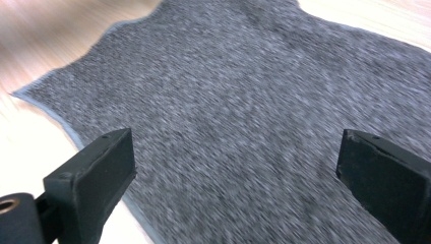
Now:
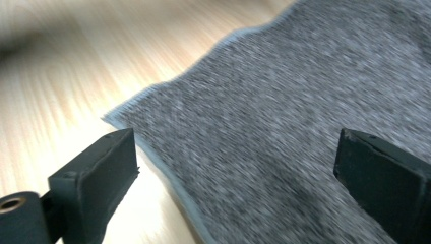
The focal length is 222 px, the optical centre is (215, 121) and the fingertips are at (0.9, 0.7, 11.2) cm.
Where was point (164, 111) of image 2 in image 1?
[60, 83]
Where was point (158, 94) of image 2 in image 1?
[56, 74]
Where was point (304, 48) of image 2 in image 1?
[167, 28]
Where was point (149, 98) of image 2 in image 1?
[50, 77]
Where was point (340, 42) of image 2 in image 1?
[192, 20]
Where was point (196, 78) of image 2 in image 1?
[86, 59]
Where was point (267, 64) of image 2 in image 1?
[141, 43]
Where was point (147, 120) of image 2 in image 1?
[49, 92]
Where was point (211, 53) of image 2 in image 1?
[99, 41]
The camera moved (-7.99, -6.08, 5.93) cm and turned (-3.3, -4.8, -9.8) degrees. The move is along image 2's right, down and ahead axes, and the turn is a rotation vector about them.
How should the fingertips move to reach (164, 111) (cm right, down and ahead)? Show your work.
Match in image 1: (60, 83)
Lens distortion: small
Corrected for the turn = (60, 83) rotated by (3.3, 4.8, 9.8) degrees = (93, 49)
Disparity in x = 93 - 164 = -71 px
Pixels from centre = 93 - 215 = -122 px
Depth = (focal length * move right - pixels from centre * move ahead) / disparity = (222 * (-7.99) - (-122) * 5.93) / (-71) = (-1773.78 - (-723.46)) / (-71) = -1050.32 / (-71) = 14.8 cm
Right of the camera = (x - centre x) * depth / focal length = (164 - 215) * 14.8 / 222 = -3.4 cm
Down from the camera = (y - centre y) * depth / focal length = (111 - 121) * 14.8 / 222 = -0.7 cm
Offset = (right, down, depth) - fingertips = (-3.4, -0.7, 14.8) - (0.9, 0.7, 11.2) = (-4.3, -1.4, 3.6) cm
Would the fingertips close on that exact spot? no
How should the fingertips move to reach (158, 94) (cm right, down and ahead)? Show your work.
Match in image 1: (56, 74)
Lens distortion: small
Corrected for the turn = (56, 74) rotated by (3.3, 4.8, 9.8) degrees = (91, 39)
Disparity in x = 91 - 158 = -67 px
Pixels from centre = 91 - 215 = -124 px
Depth = (focal length * move right - pixels from centre * move ahead) / disparity = (222 * (-7.99) - (-124) * 5.93) / (-67) = (-1773.78 - (-735.32)) / (-67) = -1038.46 / (-67) = 15.5 cm
Right of the camera = (x - centre x) * depth / focal length = (158 - 215) * 15.5 / 222 = -4.0 cm
Down from the camera = (y - centre y) * depth / focal length = (94 - 121) * 15.5 / 222 = -1.9 cm
Offset = (right, down, depth) - fingertips = (-4.0, -1.9, 15.5) - (0.9, 0.7, 11.2) = (-4.9, -2.6, 4.3) cm
Would the fingertips close on that exact spot? no
